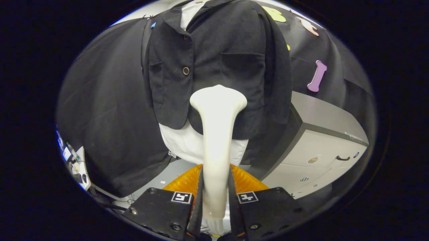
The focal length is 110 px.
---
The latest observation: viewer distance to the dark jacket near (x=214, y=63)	20.6 centimetres
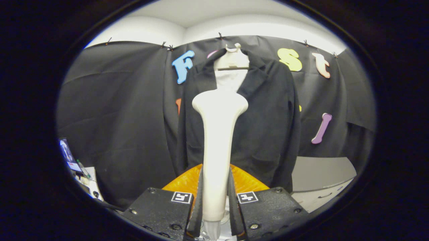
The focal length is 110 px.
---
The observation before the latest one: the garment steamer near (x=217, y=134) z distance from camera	13.1 centimetres
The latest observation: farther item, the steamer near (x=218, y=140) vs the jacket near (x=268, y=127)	The jacket
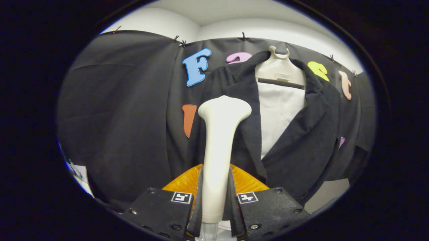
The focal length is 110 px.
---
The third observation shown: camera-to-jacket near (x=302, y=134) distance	15.8 centimetres
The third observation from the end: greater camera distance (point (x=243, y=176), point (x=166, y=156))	Point (x=166, y=156)
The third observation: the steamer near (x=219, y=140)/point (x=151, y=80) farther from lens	Point (x=151, y=80)
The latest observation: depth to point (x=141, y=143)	62.6 centimetres
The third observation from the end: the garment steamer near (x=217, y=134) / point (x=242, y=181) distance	7.0 centimetres
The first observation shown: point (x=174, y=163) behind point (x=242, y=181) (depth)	117.7 centimetres
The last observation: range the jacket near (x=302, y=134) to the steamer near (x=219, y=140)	16.3 centimetres
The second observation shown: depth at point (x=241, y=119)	31.1 centimetres
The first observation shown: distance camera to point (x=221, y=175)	10.8 centimetres
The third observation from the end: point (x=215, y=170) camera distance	11.0 centimetres
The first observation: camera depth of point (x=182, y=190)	7.3 centimetres
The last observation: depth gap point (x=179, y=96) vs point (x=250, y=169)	58.4 centimetres
